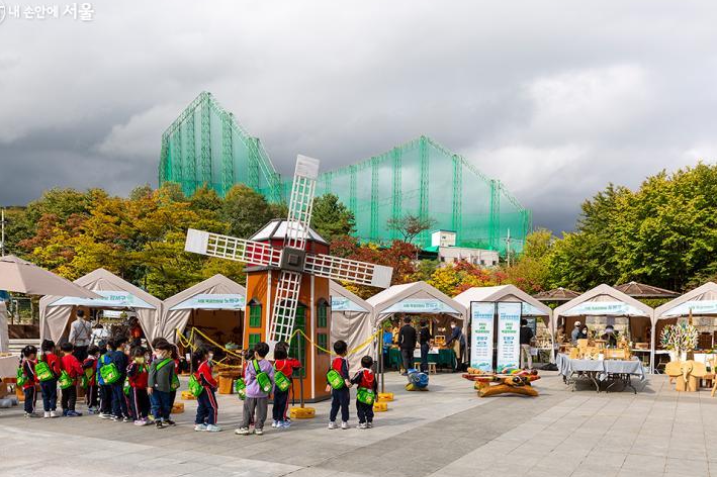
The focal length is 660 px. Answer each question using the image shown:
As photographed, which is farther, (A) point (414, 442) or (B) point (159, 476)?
(A) point (414, 442)

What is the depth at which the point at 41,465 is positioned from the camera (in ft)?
23.1

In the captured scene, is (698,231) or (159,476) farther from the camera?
(698,231)

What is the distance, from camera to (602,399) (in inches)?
563

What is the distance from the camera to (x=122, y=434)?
9.20 m

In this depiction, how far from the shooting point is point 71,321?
2114cm

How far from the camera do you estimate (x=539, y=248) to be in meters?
54.9

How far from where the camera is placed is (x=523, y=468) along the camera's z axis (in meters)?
7.39

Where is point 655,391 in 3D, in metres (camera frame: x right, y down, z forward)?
(7.20, 3.71, 16.02)

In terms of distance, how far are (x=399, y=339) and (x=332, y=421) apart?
8847mm

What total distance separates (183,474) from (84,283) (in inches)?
589

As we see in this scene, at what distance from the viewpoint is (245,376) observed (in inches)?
372

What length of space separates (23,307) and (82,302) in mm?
26996

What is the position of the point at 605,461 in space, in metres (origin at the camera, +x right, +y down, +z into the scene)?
(2.94, 2.66, 7.87)

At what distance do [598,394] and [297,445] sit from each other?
30.3 ft

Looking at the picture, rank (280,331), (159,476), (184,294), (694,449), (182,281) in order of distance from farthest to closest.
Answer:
(182,281), (184,294), (280,331), (694,449), (159,476)

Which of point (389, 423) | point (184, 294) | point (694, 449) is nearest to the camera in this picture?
point (694, 449)

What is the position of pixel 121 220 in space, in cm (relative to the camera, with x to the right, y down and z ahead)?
(-1086, -81, 3012)

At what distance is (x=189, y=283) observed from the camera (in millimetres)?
29636

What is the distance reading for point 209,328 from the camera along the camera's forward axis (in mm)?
23747

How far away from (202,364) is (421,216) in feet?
231

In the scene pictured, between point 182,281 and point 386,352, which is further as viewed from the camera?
point 182,281

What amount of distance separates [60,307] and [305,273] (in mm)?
11305
